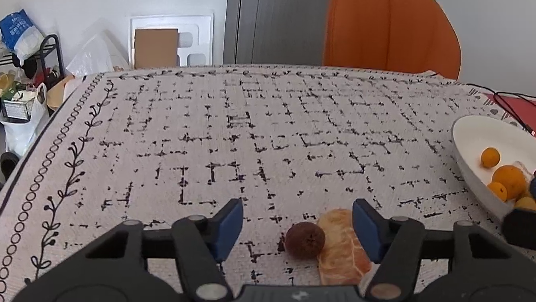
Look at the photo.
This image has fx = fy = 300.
Q1. Can you tell whether the brown fruit is broader than 2 inches? True or false?
A1. False.

Q2. Depth of the brown fruit from the viewer? Reply in plain English.
A2. Roughly 7.0 inches.

